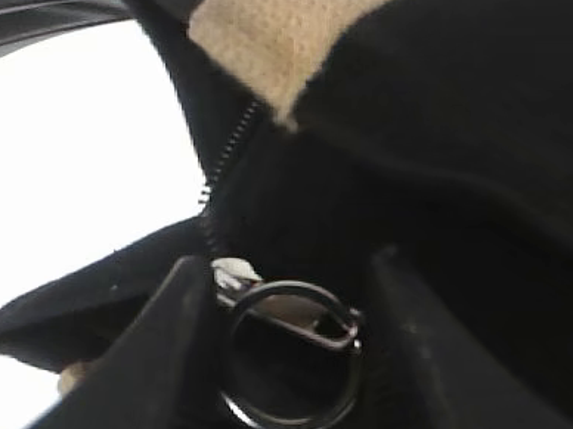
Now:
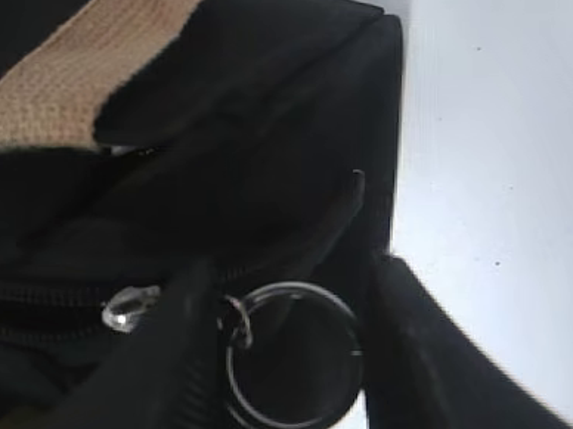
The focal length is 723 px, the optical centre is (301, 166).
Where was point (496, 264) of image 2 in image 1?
out of view
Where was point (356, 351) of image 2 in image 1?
moved
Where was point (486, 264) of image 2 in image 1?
out of view
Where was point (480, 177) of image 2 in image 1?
out of view
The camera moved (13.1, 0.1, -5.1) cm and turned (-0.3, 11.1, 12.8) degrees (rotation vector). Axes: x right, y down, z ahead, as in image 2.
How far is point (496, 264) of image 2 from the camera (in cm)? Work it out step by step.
Match in image 1: out of view, so can't triangulate
Estimated depth ≈ 31.6 cm
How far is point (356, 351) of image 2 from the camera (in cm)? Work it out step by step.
Match in image 1: it moved, so can't triangulate
Estimated depth ≈ 11.5 cm
